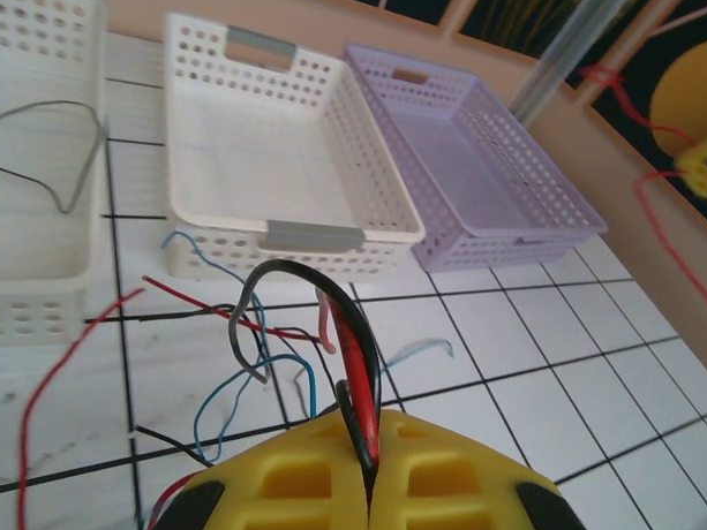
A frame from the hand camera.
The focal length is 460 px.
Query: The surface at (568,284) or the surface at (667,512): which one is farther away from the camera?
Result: the surface at (568,284)
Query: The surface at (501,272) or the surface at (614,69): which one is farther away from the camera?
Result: the surface at (614,69)
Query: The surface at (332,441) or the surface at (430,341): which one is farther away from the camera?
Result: the surface at (430,341)
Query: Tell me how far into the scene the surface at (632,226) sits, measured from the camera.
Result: around 74 cm
